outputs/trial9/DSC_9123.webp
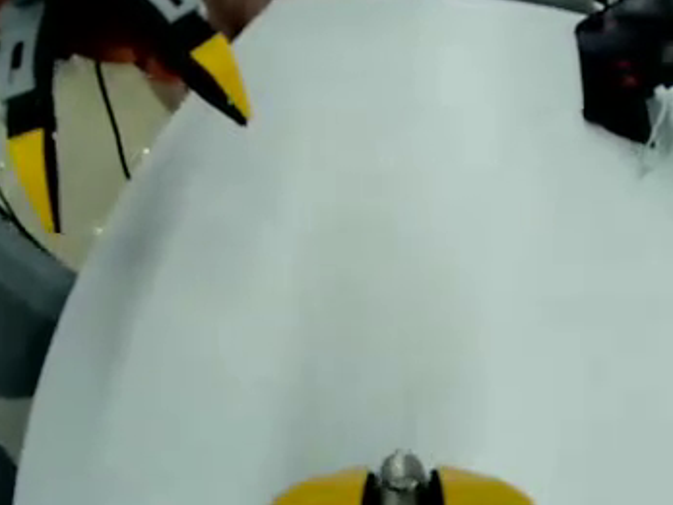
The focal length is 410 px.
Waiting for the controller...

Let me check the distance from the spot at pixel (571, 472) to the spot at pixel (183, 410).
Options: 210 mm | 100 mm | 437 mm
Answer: 210 mm
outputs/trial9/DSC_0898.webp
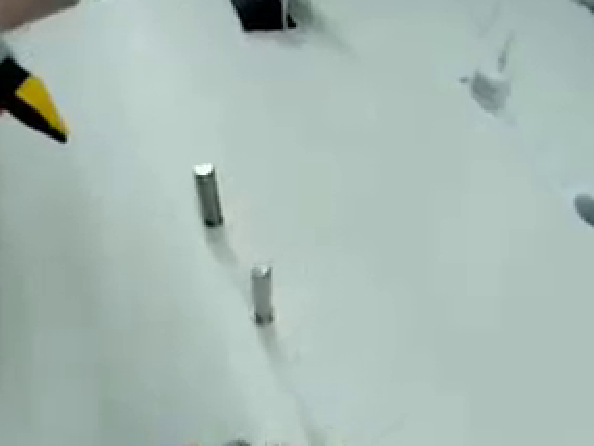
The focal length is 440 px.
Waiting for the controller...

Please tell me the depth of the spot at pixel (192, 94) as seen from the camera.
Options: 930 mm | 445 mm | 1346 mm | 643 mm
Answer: 445 mm
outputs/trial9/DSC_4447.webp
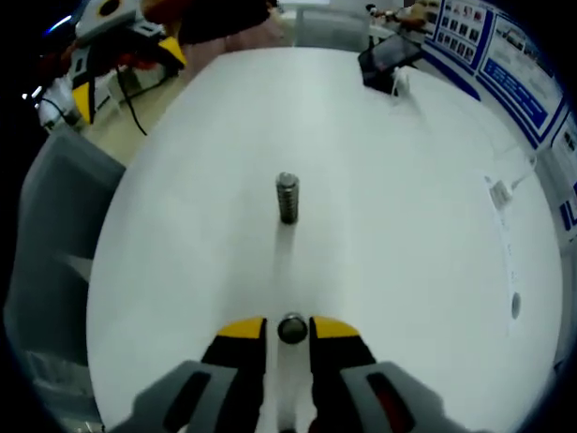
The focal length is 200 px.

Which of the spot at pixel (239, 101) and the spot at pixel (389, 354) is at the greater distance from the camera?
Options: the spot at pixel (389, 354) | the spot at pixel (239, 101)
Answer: the spot at pixel (239, 101)
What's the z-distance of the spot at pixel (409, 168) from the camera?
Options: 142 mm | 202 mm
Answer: 202 mm
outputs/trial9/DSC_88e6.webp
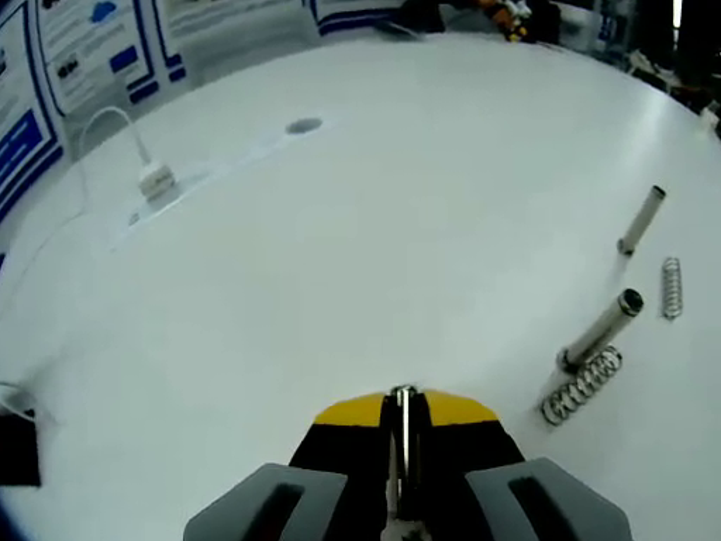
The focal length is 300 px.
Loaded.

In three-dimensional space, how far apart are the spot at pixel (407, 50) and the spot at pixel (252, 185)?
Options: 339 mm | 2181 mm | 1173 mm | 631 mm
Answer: 631 mm
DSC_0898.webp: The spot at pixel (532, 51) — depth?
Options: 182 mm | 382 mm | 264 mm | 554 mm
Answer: 554 mm
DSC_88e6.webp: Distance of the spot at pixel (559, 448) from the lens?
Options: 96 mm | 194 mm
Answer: 96 mm
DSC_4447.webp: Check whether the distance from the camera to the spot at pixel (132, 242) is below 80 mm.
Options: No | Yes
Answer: No
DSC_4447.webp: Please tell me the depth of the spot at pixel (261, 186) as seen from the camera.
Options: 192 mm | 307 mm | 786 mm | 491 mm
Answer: 192 mm
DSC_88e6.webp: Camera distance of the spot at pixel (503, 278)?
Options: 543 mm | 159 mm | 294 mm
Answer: 159 mm
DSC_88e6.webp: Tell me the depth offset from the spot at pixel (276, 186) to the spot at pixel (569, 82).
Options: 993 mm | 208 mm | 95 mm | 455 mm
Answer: 208 mm
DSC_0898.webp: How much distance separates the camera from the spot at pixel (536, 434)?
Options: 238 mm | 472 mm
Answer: 238 mm
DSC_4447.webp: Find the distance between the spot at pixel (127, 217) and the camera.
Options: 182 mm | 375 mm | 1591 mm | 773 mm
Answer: 182 mm
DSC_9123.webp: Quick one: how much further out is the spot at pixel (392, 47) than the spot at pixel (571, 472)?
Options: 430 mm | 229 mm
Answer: 229 mm
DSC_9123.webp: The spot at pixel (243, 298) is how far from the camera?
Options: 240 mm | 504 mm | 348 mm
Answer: 240 mm
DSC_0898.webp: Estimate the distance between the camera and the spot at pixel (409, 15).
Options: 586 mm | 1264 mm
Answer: 586 mm
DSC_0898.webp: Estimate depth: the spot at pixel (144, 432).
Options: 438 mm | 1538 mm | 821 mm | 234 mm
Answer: 234 mm
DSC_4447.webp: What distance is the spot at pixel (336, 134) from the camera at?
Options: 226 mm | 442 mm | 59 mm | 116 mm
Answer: 226 mm
